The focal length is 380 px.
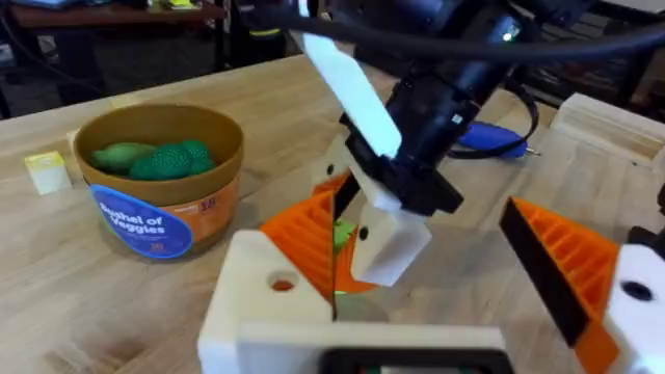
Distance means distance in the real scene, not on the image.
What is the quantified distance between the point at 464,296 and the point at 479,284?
1.13 inches

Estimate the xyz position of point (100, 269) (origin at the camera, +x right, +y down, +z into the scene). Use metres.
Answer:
(-0.204, 0.070, 0.337)

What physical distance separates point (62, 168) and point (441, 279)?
42.0 centimetres

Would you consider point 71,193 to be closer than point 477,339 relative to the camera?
No

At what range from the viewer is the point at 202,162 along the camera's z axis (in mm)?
335

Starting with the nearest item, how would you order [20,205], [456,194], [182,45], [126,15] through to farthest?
[456,194]
[20,205]
[126,15]
[182,45]

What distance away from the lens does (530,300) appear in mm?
387

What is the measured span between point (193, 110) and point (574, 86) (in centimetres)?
181.6

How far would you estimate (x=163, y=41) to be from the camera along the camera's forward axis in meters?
3.317

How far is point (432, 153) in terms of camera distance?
0.263 m

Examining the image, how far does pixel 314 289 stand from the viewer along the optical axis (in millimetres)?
108

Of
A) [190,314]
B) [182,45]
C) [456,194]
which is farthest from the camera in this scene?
[182,45]

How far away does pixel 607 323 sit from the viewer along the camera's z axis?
101mm

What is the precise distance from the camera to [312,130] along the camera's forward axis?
0.604 m

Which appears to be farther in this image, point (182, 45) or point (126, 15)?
point (182, 45)

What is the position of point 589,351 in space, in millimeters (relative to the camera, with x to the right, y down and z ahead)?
(75, 46, 108)

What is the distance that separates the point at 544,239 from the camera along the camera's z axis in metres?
0.138

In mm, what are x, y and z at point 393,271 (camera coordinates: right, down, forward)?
(45, 57, 265)

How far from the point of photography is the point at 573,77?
1678 millimetres

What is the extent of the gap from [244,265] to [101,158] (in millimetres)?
296

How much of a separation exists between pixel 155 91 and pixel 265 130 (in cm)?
21.3

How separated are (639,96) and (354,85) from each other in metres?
2.010

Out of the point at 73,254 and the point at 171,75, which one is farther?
the point at 171,75
